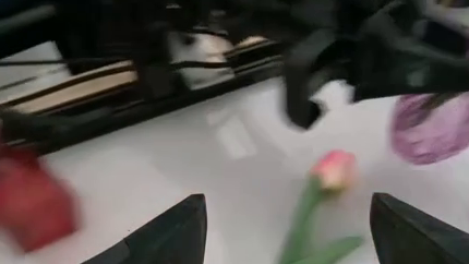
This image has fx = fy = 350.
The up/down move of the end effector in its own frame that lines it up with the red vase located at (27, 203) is 8.5 centimetres down.
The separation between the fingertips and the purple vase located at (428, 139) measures 18.7 centimetres.
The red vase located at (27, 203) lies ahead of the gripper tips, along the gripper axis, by 15.4 centimetres.
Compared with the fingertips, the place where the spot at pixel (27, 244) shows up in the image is lower.
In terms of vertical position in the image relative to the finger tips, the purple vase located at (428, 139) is further up.
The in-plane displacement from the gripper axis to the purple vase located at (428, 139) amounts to 11.4 centimetres right and 2.7 centimetres down.
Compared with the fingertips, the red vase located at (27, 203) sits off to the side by 19.7 centimetres left.
